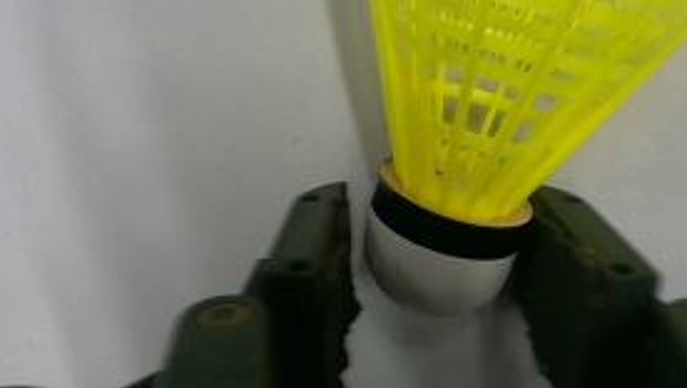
Give a pixel on the shuttlecock, and its distance along the optical axis in centimeters.
Answer: [531, 26], 6 cm
Give me the range from the camera to the spot at pixel [568, 13]. [centimeters] Round it.
Answer: The depth is 6 cm.
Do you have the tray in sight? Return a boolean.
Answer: False
